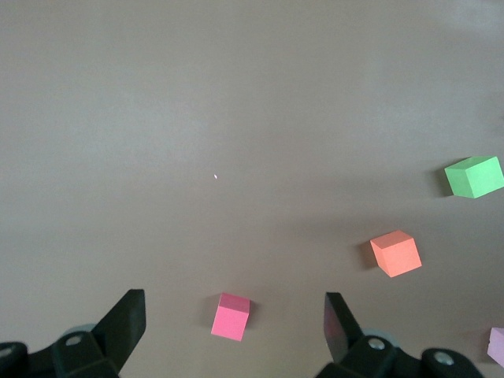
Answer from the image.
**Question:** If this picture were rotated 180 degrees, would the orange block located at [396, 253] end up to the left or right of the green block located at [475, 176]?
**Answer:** Right.

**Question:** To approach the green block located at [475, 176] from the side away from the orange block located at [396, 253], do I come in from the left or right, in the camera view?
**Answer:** Right.

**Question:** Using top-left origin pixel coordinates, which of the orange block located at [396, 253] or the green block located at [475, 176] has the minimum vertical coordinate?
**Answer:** The green block.

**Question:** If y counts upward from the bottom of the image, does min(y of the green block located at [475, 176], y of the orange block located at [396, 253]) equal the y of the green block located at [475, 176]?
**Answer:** No.

